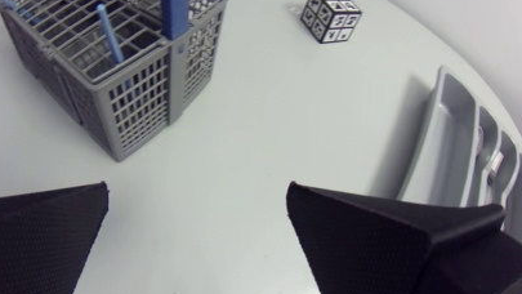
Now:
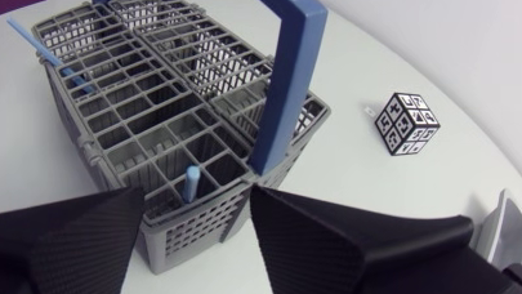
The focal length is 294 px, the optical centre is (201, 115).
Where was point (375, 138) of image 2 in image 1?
[303, 32]
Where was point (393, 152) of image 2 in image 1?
[321, 41]
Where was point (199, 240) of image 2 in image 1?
[145, 116]
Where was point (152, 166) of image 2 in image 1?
[93, 49]
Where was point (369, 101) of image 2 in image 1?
[293, 2]
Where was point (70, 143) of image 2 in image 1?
[34, 81]
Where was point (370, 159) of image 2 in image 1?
[300, 50]
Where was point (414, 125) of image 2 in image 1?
[333, 12]
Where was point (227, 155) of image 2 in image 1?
[146, 31]
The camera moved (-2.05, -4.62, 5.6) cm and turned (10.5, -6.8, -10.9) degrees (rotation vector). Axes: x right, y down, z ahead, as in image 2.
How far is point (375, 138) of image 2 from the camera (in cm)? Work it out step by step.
Same point in image 1: (303, 32)
Lens distortion: too large to triangulate
Depth by eye ≈ 34.6 cm
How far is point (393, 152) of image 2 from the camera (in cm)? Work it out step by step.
Same point in image 1: (321, 41)
Lens distortion: too large to triangulate
Depth by eye ≈ 32.4 cm
